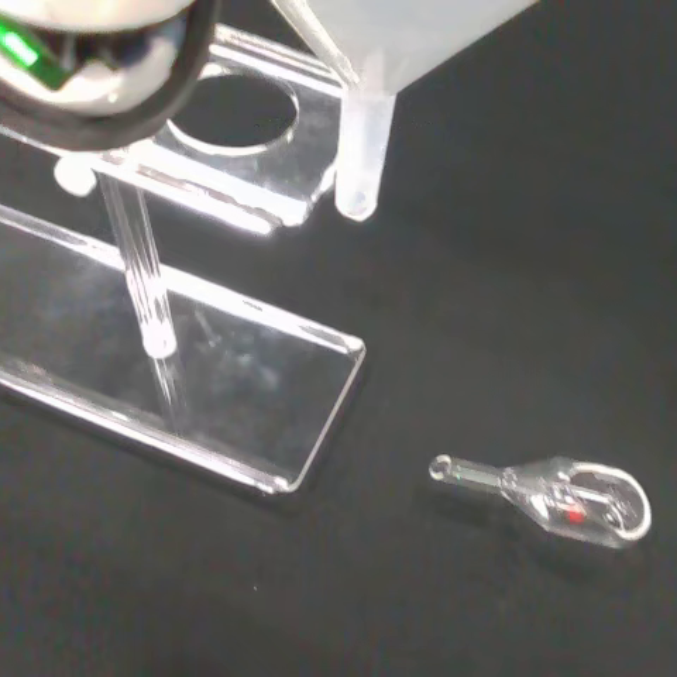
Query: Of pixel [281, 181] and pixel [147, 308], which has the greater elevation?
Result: pixel [281, 181]
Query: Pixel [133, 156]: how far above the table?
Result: roughly 179 millimeters
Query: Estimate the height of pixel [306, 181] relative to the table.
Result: roughly 185 millimeters
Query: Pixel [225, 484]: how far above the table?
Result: roughly 0 millimeters
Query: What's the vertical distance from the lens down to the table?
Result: roughly 392 millimeters
